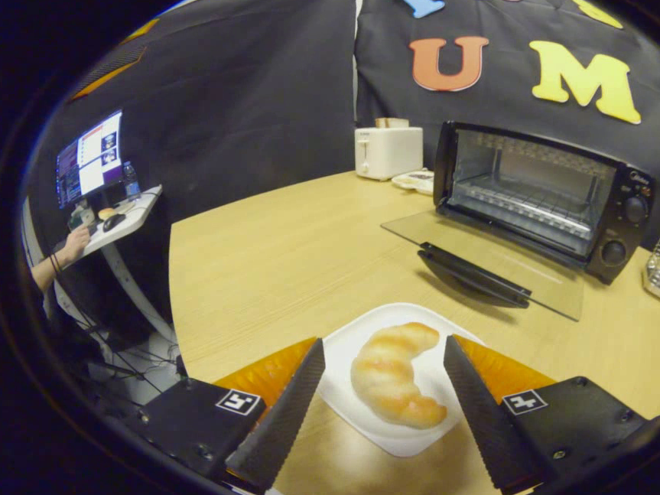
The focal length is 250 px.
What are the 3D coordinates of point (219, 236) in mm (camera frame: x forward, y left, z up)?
(471, 233, 26)

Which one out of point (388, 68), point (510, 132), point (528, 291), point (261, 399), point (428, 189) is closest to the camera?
point (261, 399)

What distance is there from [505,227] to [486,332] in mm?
238

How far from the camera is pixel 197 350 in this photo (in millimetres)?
217

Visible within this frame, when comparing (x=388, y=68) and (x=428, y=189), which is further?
(x=388, y=68)

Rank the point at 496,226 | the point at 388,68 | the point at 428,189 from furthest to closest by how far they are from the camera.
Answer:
the point at 388,68 → the point at 428,189 → the point at 496,226

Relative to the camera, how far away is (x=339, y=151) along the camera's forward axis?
0.89m

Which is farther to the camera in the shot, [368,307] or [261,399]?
[368,307]

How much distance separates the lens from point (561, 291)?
0.714ft

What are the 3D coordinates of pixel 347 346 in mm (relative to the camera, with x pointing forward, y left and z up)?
(208, -13, -103)

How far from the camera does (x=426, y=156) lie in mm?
711

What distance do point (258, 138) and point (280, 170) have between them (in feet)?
0.66

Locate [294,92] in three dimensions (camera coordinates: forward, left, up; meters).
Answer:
(0.822, 0.189, 0.718)

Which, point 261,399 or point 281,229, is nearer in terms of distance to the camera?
point 261,399

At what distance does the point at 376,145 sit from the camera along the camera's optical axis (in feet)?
1.86

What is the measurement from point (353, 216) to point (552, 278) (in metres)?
0.38

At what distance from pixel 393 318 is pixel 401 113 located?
0.81m

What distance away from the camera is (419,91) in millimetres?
641

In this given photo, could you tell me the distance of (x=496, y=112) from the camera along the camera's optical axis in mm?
499

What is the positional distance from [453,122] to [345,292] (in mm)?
345

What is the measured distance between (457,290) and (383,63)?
92.6cm

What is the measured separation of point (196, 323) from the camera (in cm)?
25.5

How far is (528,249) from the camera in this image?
0.31m
